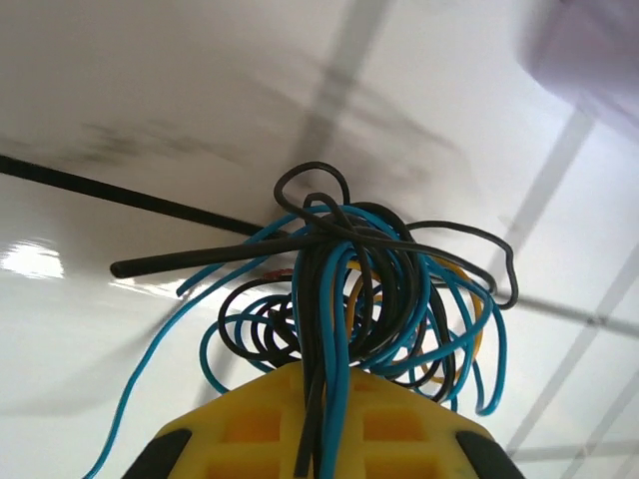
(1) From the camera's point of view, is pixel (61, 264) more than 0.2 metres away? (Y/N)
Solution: N
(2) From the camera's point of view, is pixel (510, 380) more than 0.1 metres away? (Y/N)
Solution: Y
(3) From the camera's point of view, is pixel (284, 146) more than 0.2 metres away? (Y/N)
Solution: N
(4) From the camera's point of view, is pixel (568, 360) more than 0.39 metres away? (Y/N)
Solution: N
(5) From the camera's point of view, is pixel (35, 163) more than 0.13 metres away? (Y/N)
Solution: N
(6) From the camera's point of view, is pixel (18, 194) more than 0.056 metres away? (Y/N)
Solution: Y
